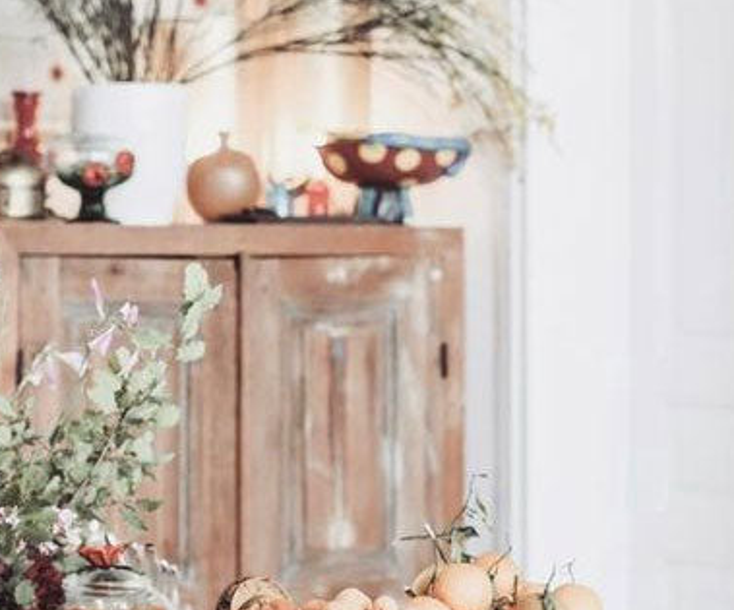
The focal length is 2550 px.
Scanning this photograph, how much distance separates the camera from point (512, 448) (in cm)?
572

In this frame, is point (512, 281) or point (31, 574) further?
point (512, 281)

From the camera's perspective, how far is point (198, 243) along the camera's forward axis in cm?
535

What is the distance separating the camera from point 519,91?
5.74m

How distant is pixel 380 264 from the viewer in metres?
5.56

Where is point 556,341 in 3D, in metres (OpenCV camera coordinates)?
(0.43, 0.08, 5.76)

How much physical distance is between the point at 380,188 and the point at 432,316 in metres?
0.31

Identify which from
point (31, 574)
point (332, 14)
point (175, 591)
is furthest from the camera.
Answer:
point (332, 14)

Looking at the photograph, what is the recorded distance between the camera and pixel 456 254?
5.64 m

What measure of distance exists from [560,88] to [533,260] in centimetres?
39

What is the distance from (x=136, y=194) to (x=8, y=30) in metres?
0.62

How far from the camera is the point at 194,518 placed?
212 inches

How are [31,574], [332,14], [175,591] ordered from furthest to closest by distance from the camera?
[332,14], [175,591], [31,574]

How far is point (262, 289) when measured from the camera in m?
5.41

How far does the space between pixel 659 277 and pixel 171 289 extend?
1.17 m

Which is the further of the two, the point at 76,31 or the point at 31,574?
the point at 76,31

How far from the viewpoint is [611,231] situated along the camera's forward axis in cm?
585

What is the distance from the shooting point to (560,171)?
577 centimetres

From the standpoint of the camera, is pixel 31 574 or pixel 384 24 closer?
pixel 31 574

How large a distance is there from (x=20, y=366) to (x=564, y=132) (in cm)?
140

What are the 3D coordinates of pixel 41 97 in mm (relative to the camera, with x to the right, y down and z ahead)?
(-746, -475, 5844)

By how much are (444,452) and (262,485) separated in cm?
46

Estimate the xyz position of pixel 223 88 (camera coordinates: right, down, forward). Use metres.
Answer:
(-0.35, -0.52, 6.15)
